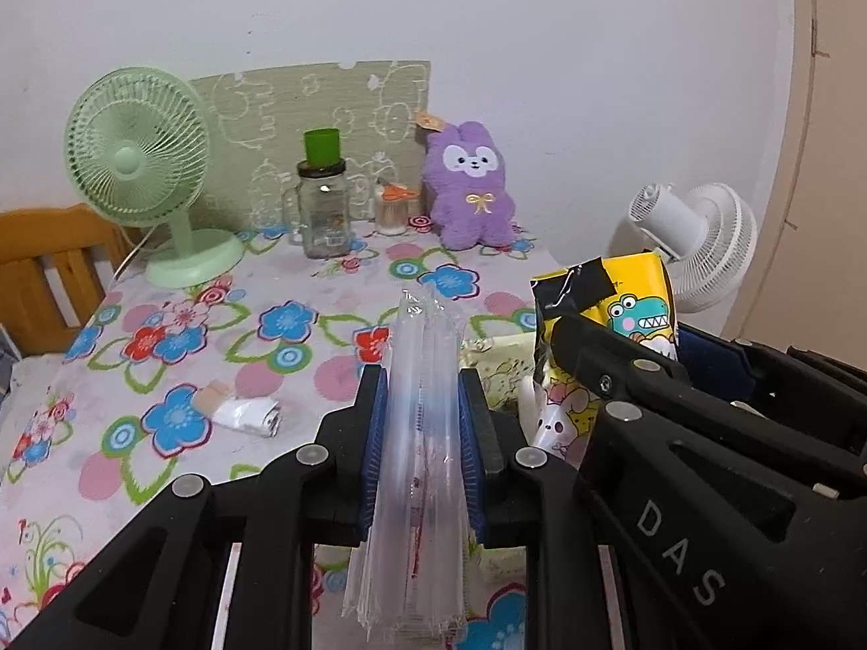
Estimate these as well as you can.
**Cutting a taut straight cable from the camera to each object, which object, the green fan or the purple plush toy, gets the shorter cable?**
the green fan

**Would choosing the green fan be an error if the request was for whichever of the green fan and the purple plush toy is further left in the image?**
no

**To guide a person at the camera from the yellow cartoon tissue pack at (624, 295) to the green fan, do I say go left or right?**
left

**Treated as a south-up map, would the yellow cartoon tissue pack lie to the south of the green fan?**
no

